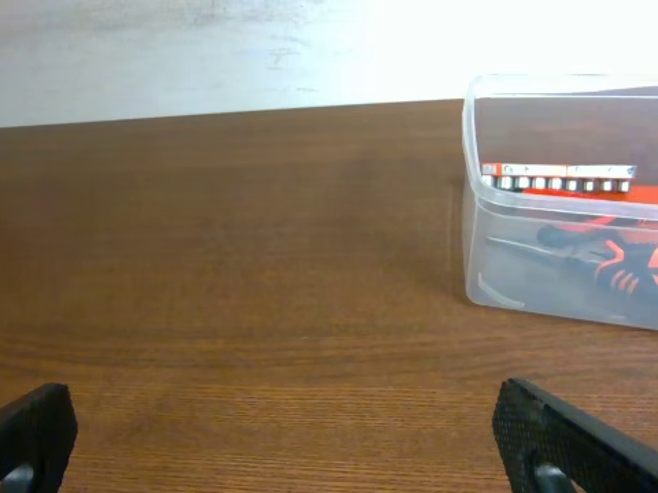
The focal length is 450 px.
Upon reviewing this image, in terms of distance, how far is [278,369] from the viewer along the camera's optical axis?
28.6cm

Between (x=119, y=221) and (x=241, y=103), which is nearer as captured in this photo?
(x=119, y=221)

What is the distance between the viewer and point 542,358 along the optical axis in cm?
28.7

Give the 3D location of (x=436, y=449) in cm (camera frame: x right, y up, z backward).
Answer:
(5.7, -10.9, -24.4)

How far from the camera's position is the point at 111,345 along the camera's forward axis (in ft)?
1.000

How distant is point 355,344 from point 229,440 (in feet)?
0.329

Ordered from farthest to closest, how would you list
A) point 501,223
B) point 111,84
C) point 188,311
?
1. point 111,84
2. point 188,311
3. point 501,223

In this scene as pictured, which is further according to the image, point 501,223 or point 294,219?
point 294,219

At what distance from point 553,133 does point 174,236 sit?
1.355ft

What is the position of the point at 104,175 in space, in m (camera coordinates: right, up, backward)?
(-0.258, 0.081, -0.489)

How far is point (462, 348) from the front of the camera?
0.294 metres

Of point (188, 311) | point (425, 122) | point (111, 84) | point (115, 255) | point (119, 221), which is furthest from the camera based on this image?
point (111, 84)

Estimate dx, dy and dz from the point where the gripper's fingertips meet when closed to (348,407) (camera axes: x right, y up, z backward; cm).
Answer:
(2.1, -6.1, -17.0)

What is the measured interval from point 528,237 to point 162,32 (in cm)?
50.2

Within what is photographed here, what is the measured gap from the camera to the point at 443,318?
0.313m

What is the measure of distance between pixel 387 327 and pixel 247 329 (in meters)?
0.097

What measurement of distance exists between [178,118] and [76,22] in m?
0.170

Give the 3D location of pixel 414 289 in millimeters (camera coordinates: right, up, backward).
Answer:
(62, -32, -335)

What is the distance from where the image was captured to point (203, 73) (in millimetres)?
577

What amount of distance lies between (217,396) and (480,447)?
0.154 metres

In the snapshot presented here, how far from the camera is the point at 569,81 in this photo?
577mm

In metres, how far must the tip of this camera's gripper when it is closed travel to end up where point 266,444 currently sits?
0.174

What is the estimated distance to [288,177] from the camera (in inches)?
18.23

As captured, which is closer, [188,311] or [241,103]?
[188,311]

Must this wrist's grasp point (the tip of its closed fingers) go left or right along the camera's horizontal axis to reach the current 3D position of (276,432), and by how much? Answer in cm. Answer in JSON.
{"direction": "left", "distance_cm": 2.1}

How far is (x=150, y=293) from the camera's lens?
0.342 meters

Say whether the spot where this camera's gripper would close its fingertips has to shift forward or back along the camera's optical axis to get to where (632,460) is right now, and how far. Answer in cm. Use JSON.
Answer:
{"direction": "back", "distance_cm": 3.0}
